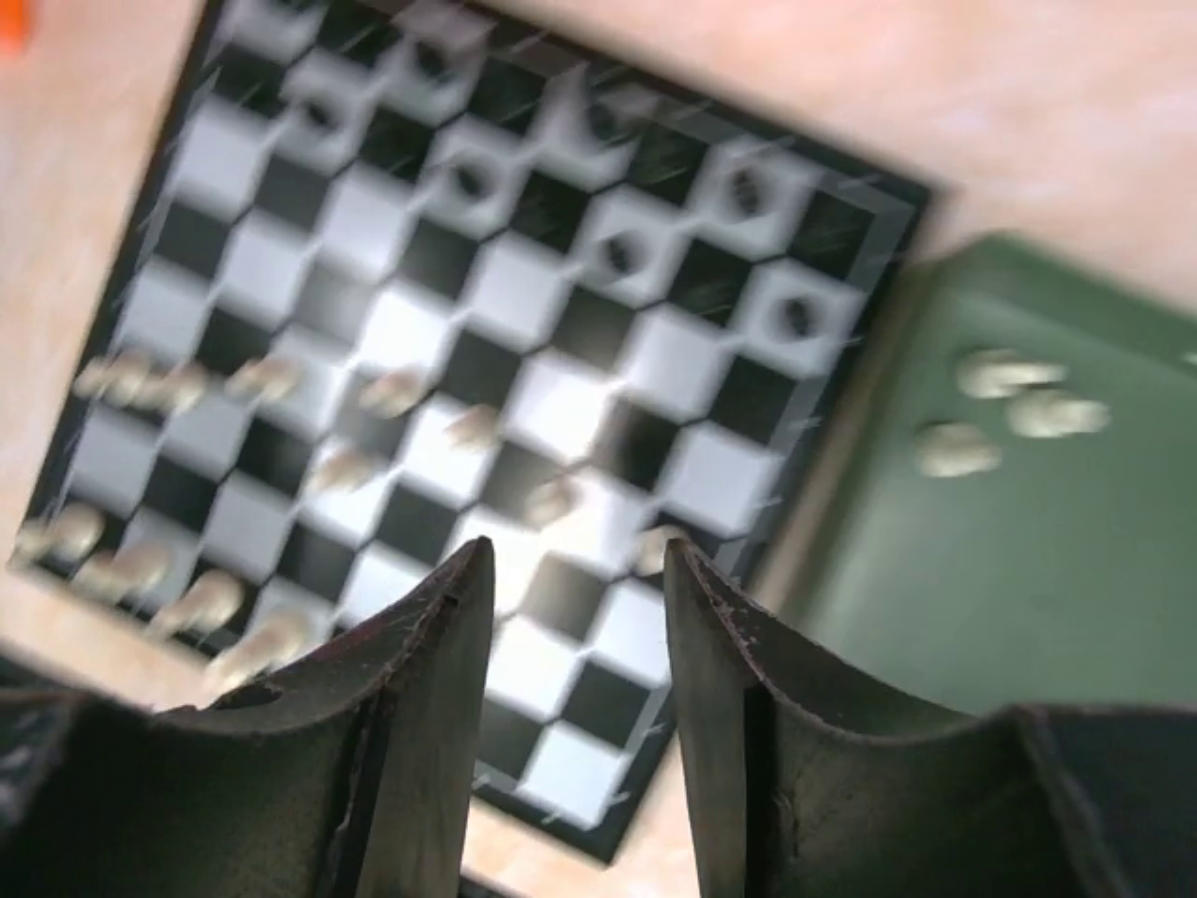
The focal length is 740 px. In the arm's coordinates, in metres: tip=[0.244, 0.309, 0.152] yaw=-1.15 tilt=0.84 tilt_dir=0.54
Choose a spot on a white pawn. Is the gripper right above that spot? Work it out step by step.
White pawn: pixel (954, 449)
Where the gripper would land: (627, 494)
Offset right in the picture ≈ 0.120 m
Offset up in the picture ≈ 0.018 m
Picture right, in the arm's axes = (cos(yaw), sin(yaw)) = (cos(-1.15), sin(-1.15)) = (0.408, -0.913)
Picture up, in the arm's axes = (-sin(yaw), cos(yaw)) = (0.913, 0.408)
Move = offset right × picture right + offset up × picture up = 0.120 × (0.408, -0.913) + 0.018 × (0.913, 0.408) = (0.065, -0.102) m
New position = tip + move = (0.244, 0.309) + (0.065, -0.102) = (0.309, 0.207) m
Distance to move = √(0.065² + (-0.102)²) = 0.121 m
Lined up (within 0.02 m)? 0.121 ≥ 0.02, so no
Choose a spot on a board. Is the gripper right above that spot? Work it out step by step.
Board: pixel (605, 257)
Where the gripper would land: (627, 494)
Offset right in the picture ≈ -0.008 m
Offset up in the picture ≈ 0.087 m
Picture right, in the arm's axes = (cos(yaw), sin(yaw)) = (cos(-1.15), sin(-1.15)) = (0.408, -0.913)
Picture up, in the arm's axes = (-sin(yaw), cos(yaw)) = (0.913, 0.408)
Move = offset right × picture right + offset up × picture up = -0.008 × (0.408, -0.913) + 0.087 × (0.913, 0.408) = (0.076, 0.043) m
New position = tip + move = (0.244, 0.309) + (0.076, 0.043) = (0.320, 0.352) m
Distance to move = √(0.076² + 0.043²) = 0.087 m
Lined up (within 0.02 m)? 0.087 ≥ 0.02, so no
